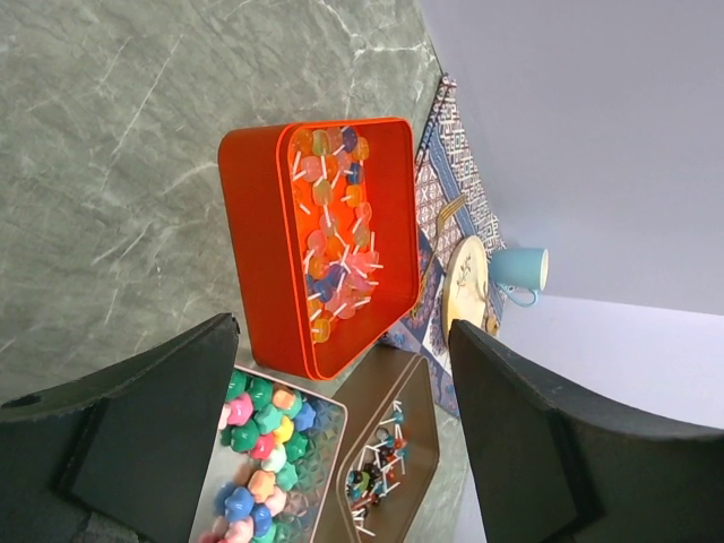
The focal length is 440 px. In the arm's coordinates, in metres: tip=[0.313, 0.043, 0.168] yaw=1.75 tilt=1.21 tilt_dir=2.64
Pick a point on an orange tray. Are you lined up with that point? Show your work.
Orange tray: pixel (252, 153)
Where the gripper would land if it went straight down: (89, 294)
Error right in the picture ≈ 0.083 m
Error up in the picture ≈ 0.084 m
Picture right, in the arm's axes = (cos(yaw), sin(yaw)) = (cos(1.75), sin(1.75)) = (-0.178, 0.984)
Picture up, in the arm's axes = (-sin(yaw), cos(yaw)) = (-0.984, -0.178)
Move = error right × picture right + error up × picture up = 0.083 × (-0.178, 0.984) + 0.084 × (-0.984, -0.178) = (-0.097, 0.067) m
Goal = tip + move = (0.313, 0.043) + (-0.097, 0.067) = (0.216, 0.110) m
Distance to move = √((-0.097)² + 0.067²) = 0.118 m
Lined up (within 0.02 m)? 0.118 ≥ 0.02, so no
